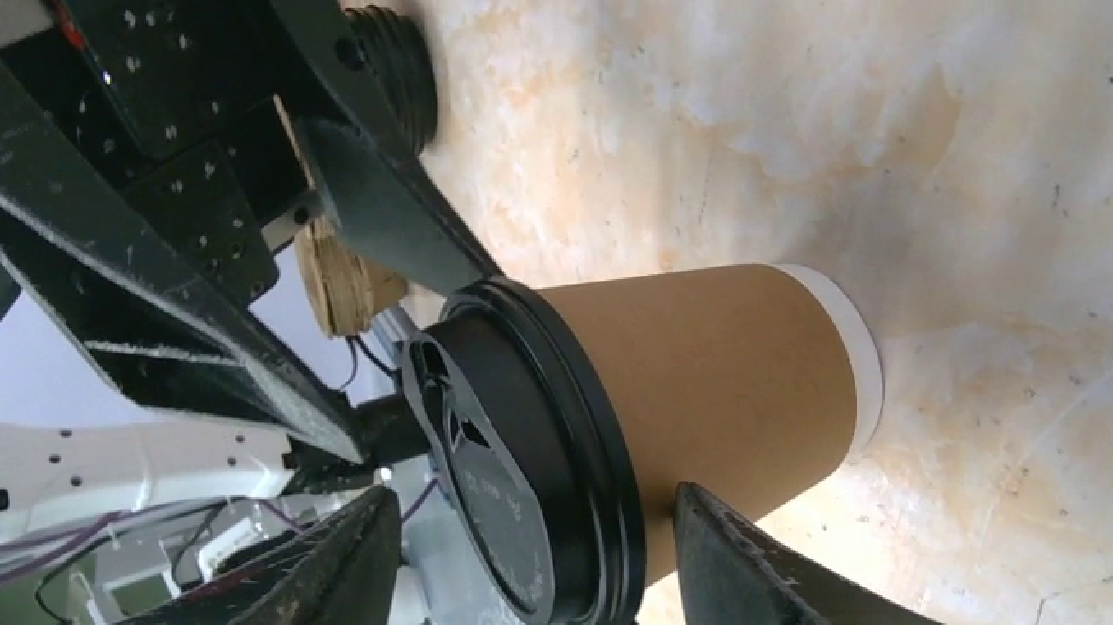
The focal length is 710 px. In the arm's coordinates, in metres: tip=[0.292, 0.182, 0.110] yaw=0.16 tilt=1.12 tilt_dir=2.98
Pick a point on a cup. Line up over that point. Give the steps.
Cup: at (721, 386)
Where the gripper would land: (536, 496)
Gap right in the image: about 0.001 m
Gap up in the image: about 0.015 m
Image right, in the arm's axes = (cos(yaw), sin(yaw)) = (cos(0.16), sin(0.16)) = (0.987, 0.159)
Image up, in the arm's axes = (-sin(yaw), cos(yaw)) = (-0.159, 0.987)
Move = gap right * image right + gap up * image up = 0.001 * (0.987, 0.159) + 0.015 * (-0.159, 0.987) = (-0.001, 0.015) m
New position = tip + move = (0.292, 0.182) + (-0.001, 0.015) = (0.291, 0.197) m
Length of the move = sqrt((-0.001)^2 + 0.015^2) = 0.015 m
Lined up before moving (within 0.02 m)? 0.015 < 0.02, so yes
